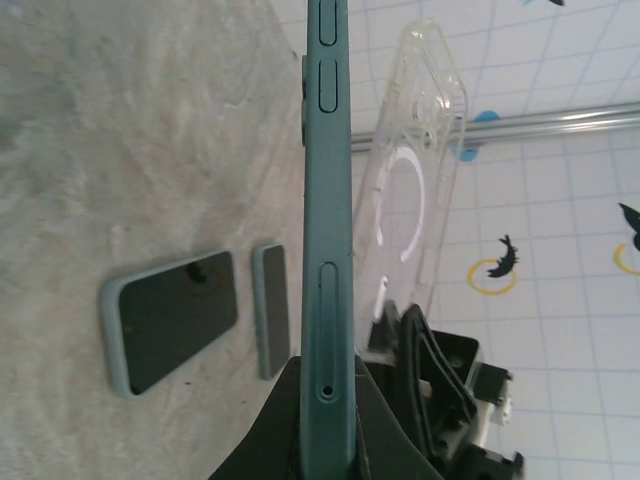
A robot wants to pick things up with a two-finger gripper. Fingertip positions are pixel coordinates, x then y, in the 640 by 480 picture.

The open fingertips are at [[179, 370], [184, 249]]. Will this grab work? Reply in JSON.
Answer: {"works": true}

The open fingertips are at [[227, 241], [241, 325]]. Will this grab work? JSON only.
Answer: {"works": false, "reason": "misses"}

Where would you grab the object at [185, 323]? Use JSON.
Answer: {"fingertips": [[174, 248], [188, 365]]}

